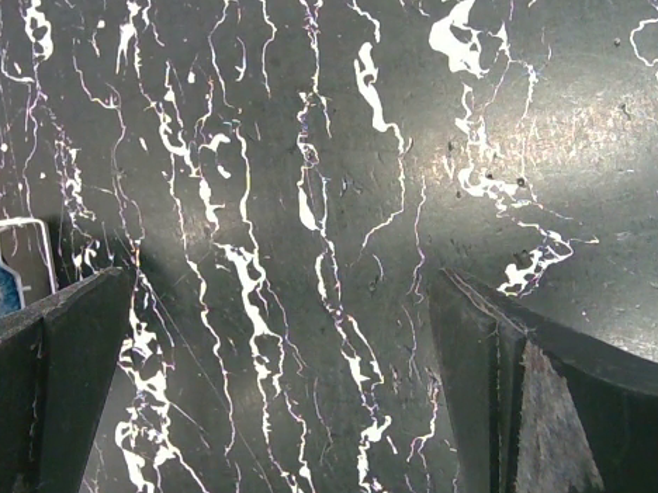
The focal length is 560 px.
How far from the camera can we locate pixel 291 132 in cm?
33.9

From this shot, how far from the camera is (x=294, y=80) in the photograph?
0.334 meters

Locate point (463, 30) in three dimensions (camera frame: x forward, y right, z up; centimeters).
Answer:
(29.5, 7.3, 11.7)

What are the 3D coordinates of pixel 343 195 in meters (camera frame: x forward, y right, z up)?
(0.331, 0.009, 0.031)

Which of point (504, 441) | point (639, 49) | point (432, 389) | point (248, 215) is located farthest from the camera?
point (248, 215)

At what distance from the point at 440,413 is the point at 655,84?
0.205m

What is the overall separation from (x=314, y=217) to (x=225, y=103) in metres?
0.096

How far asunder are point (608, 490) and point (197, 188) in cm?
33.0

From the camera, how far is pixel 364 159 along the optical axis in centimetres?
32.4

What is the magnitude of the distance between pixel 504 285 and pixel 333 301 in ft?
0.327

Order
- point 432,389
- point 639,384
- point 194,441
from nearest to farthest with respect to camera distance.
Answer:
point 639,384
point 432,389
point 194,441

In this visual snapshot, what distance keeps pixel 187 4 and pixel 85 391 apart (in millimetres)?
310

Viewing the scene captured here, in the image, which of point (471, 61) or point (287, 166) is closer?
point (471, 61)

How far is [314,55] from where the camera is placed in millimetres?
328

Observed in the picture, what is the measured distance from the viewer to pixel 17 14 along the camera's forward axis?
1.359ft

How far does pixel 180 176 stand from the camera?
37.2 cm

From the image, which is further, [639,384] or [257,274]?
[257,274]

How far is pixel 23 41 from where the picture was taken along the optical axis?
41.5cm

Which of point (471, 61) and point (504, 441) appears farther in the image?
point (471, 61)

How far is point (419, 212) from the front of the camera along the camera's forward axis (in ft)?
1.035

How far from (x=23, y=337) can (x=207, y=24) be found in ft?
1.011

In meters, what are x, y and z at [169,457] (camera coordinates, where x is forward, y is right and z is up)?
(0.401, -0.115, -0.151)

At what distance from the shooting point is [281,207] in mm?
347
